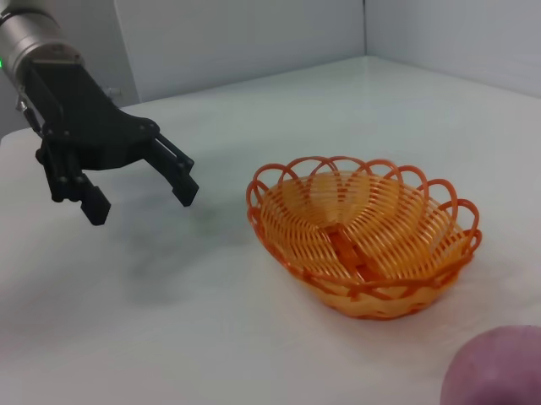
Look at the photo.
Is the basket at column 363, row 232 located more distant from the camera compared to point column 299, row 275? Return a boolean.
true
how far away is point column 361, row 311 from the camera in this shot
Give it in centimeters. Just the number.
26.9
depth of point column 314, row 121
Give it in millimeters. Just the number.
610
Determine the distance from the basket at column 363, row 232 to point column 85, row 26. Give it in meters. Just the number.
0.725
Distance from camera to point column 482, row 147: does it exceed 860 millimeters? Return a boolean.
false
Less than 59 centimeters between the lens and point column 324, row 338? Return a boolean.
true
